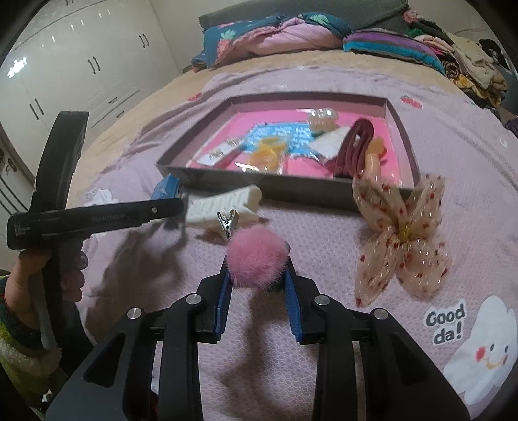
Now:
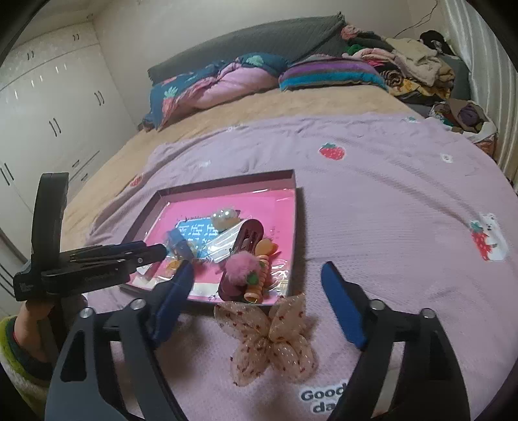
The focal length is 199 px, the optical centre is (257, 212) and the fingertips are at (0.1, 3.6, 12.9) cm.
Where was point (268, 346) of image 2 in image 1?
[400, 246]
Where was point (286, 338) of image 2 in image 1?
[428, 229]
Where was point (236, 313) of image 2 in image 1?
[380, 188]
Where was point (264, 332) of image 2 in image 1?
[404, 221]
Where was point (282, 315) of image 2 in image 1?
[431, 195]
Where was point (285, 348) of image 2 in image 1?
[424, 245]
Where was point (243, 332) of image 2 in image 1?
[378, 222]
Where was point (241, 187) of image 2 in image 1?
[330, 104]
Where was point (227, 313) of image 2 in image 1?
[365, 190]
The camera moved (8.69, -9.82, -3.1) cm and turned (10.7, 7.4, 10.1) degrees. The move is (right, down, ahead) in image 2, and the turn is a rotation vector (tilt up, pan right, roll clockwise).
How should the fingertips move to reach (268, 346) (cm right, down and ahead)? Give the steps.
In image 1: (400, 246)
Lens distortion: too large to triangulate
Depth ≈ 15.7 cm
Right of the camera ≈ 1.0 cm
Down from the camera ≈ 12.7 cm
Offset = (right, down, depth) − fingertips = (1.0, 12.7, 15.7) − (0.1, 3.6, 12.9) = (0.9, 9.1, 2.8) cm
Would the fingertips close on that exact spot? no
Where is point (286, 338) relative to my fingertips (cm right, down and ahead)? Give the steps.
In image 1: (428, 229)
Lens distortion: too large to triangulate
Depth ≈ 14.8 cm
Right of the camera ≈ 2.6 cm
Down from the camera ≈ 11.0 cm
Offset = (right, down, depth) − fingertips = (2.6, 11.0, 14.8) − (0.1, 3.6, 12.9) = (2.5, 7.4, 1.9) cm
Would the fingertips close on that exact spot? no
